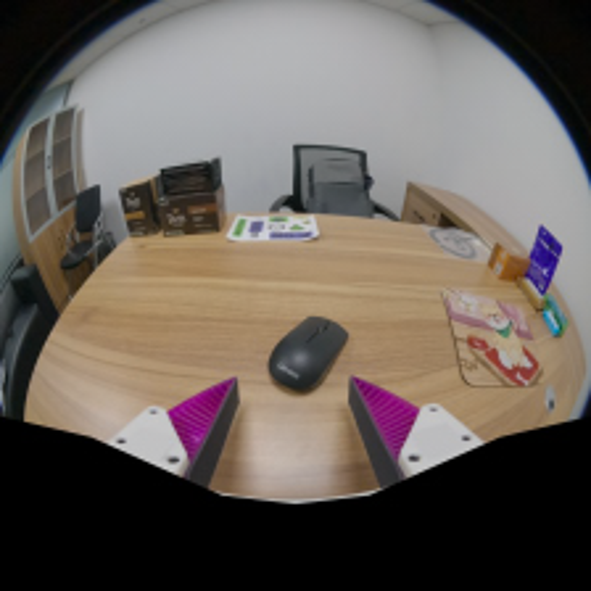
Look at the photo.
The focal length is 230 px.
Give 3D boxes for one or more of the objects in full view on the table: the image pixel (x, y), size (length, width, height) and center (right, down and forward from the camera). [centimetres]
1. black computer mouse: [310, 349]; [9.5, 5.5, 3.1]; [1.6, 6.3, 24.6] cm

